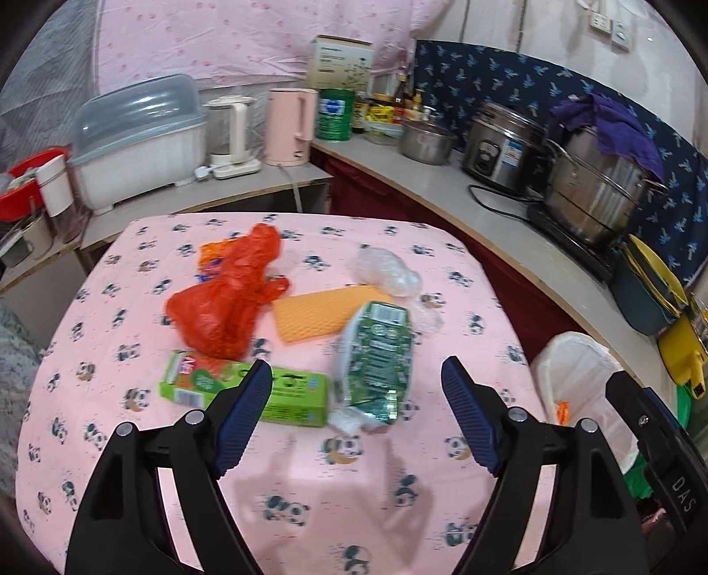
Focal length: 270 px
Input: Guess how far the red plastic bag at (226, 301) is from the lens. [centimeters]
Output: approx. 24.5 cm
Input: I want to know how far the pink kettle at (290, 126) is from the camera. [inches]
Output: approx. 26.3 in
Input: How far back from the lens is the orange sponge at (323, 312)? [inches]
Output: approx. 11.9 in
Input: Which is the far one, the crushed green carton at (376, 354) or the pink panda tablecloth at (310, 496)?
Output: the crushed green carton
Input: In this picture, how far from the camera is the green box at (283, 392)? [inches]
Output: approx. 8.6 in
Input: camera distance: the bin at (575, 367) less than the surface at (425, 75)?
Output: yes
